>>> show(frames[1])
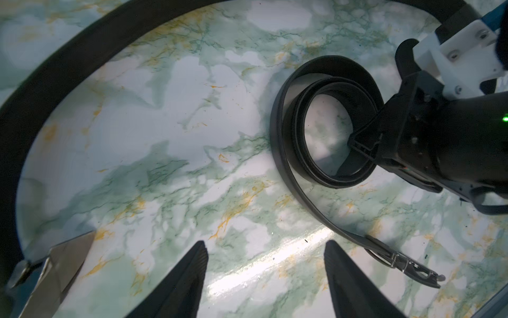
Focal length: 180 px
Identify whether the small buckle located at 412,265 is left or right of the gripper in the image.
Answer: Looks like right.
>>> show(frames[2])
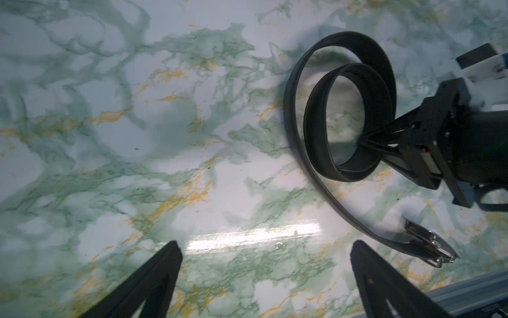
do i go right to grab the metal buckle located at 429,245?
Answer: Yes.
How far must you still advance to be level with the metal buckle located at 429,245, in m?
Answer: 0.114 m.
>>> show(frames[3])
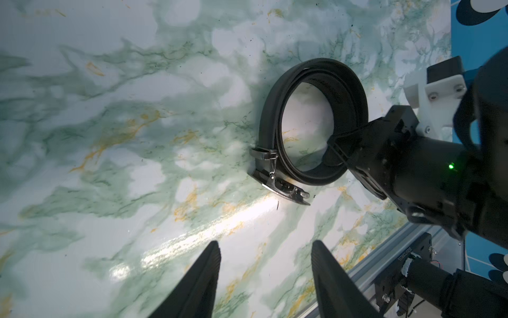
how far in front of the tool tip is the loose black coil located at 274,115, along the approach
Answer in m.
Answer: It's 0.111 m.
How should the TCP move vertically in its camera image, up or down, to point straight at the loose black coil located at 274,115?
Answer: I'd say up.
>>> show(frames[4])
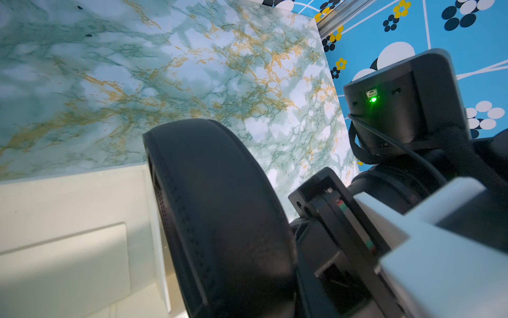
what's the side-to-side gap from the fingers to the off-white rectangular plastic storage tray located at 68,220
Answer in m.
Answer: 0.169 m to the left to line up with the off-white rectangular plastic storage tray located at 68,220.
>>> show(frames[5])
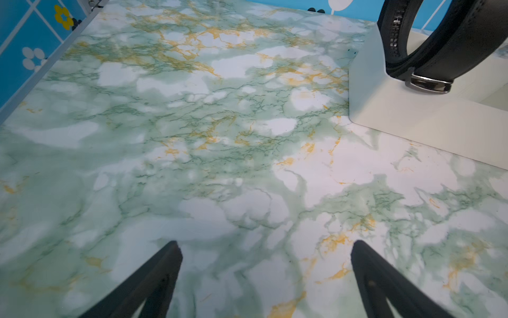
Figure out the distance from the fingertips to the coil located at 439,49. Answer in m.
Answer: Estimated at 0.206 m.
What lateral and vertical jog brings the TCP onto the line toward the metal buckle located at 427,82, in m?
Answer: 0.160 m to the right and 0.064 m up.
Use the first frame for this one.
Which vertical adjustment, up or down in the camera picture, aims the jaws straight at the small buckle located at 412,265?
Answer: Down, toward the small buckle located at 412,265.
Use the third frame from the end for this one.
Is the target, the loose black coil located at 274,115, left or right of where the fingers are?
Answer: right
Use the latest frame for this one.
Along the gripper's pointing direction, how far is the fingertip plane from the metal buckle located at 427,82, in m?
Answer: About 0.118 m along the axis.
